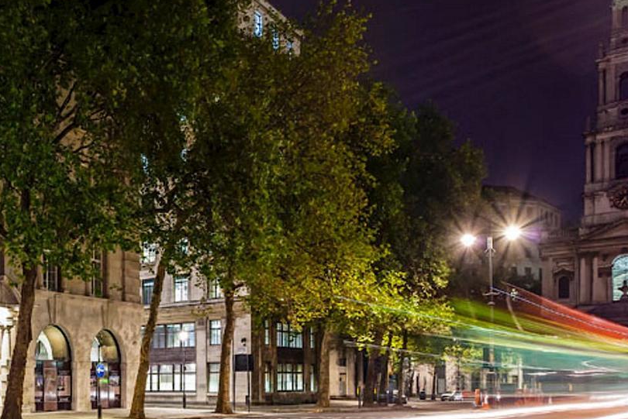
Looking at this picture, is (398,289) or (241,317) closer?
(398,289)

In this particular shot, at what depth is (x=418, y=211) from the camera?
167 feet

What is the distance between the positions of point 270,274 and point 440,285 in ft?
50.2

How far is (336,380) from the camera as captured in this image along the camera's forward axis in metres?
71.8

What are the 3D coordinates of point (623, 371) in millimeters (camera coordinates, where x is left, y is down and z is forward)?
(-25774, 13481, 76663)

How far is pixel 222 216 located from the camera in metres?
29.9

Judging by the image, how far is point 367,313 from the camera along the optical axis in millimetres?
42974

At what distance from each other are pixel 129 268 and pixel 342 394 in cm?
3083

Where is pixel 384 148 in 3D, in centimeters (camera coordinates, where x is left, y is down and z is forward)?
(-310, -270, 4056)

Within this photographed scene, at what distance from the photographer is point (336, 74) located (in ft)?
117

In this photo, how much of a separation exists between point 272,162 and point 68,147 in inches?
245

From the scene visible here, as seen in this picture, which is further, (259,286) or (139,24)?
(259,286)

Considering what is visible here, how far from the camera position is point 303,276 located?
121 feet

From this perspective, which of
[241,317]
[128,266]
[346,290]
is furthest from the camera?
[241,317]

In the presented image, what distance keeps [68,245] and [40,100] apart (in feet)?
25.2

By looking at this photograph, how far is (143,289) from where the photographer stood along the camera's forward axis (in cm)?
6896

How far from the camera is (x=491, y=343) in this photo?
4836 cm

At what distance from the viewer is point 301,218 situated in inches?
1270

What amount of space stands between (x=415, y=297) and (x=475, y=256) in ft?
55.1

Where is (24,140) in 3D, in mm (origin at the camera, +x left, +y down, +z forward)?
(7772, -1853, 24752)

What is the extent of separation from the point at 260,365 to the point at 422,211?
18009 mm

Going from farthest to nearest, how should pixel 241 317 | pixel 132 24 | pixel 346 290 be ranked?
pixel 241 317, pixel 346 290, pixel 132 24
